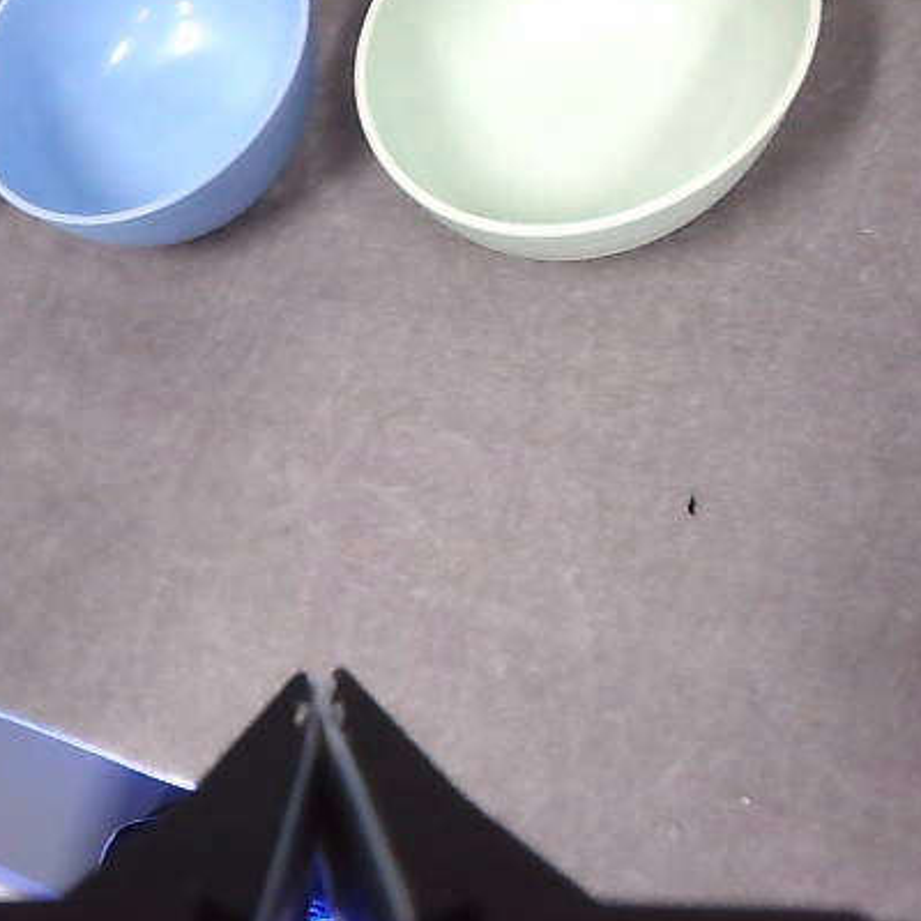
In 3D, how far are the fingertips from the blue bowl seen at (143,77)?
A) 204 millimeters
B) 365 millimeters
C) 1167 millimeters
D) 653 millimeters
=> B
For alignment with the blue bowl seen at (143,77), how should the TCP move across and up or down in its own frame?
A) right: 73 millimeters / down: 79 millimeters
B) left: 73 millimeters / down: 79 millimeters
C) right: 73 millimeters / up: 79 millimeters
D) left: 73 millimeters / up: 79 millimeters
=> D
